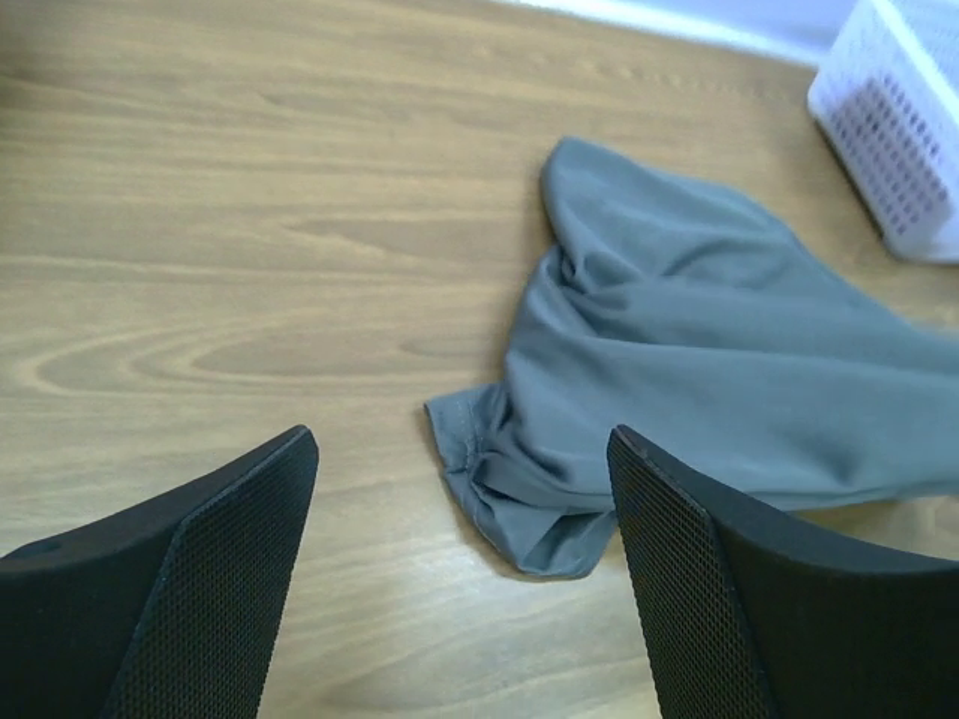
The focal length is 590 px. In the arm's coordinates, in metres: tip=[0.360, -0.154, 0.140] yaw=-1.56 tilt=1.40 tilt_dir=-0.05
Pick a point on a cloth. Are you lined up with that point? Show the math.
Cloth: pixel (678, 318)
Spot straight below the gripper: (375, 545)
Offset right in the picture ≈ 0.141 m
Offset up in the picture ≈ 0.117 m
Picture right, in the arm's axes = (cos(yaw), sin(yaw)) = (cos(-1.56), sin(-1.56)) = (0.011, -1.000)
Picture up, in the arm's axes = (-sin(yaw), cos(yaw)) = (1.000, 0.011)
Move = offset right × picture right + offset up × picture up = 0.141 × (0.011, -1.000) + 0.117 × (1.000, 0.011) = (0.119, -0.140) m
Target = tip + move = (0.360, -0.154) + (0.119, -0.140) = (0.479, -0.294) m
Length of the move = √(0.119² + (-0.140)²) = 0.184 m
Lined up (within 0.02 m)? 0.184 ≥ 0.02, so no
